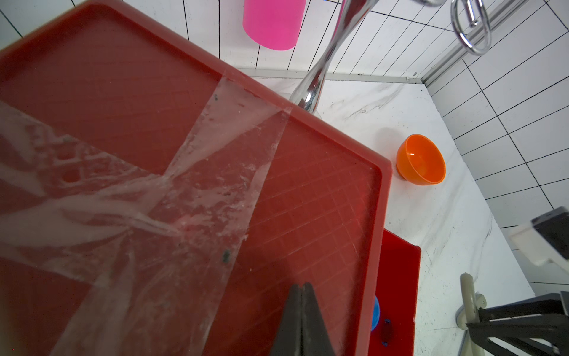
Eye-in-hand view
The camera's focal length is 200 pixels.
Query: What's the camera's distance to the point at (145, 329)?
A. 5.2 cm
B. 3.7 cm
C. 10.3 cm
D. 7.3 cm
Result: D
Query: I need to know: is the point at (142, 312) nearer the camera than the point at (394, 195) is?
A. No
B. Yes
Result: B
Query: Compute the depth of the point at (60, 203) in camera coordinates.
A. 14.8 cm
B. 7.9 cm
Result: B
